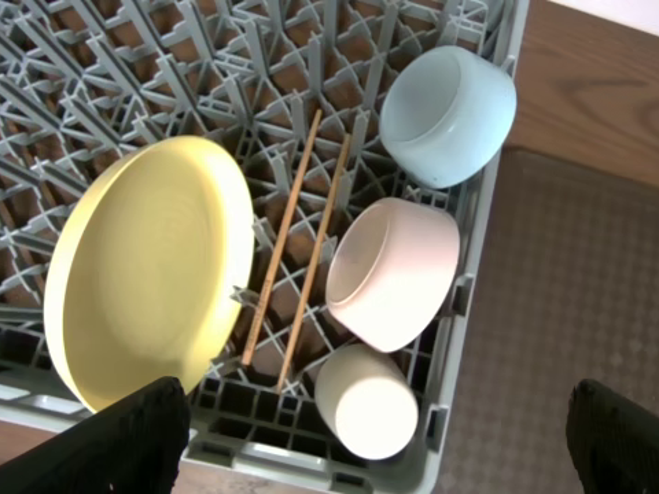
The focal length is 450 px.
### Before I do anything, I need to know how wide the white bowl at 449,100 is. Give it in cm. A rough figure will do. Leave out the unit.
10

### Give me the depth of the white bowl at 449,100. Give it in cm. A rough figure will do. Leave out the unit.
33

